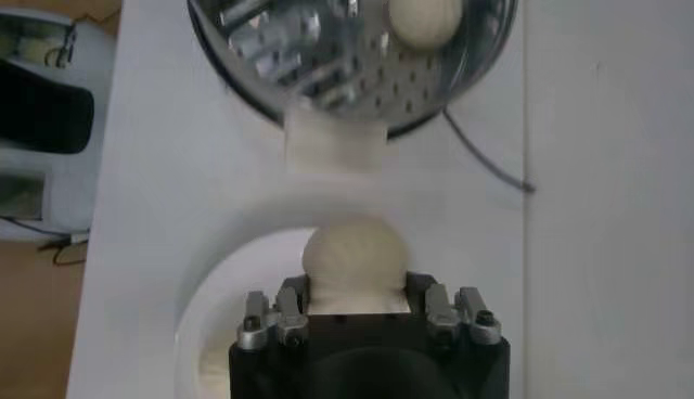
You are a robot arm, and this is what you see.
Please tell me the depth of the held bun at [352, 259] as seen from the camera. Write numbers in words.
=> Twenty-two centimetres.
Q: distance between pixel [385, 101] and pixel [418, 285]? Write numbers in words.
=> Twenty-two centimetres.
How far apart, point to point, are the held bun at [352, 259] and pixel [159, 335]? Write numbers in words.
=> Thirty-four centimetres.
Estimate depth: pixel [578, 226]. Write numbers in words.
=> Forty-seven centimetres.
